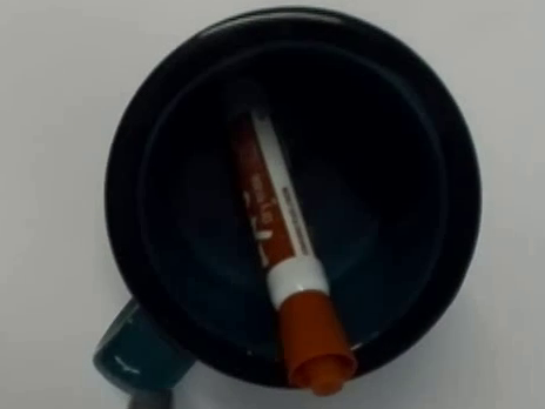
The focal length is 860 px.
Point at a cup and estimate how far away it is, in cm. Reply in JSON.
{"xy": [370, 126], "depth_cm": 26.4}
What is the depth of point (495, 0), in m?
0.308
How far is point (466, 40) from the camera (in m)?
0.311
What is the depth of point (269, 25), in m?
0.225
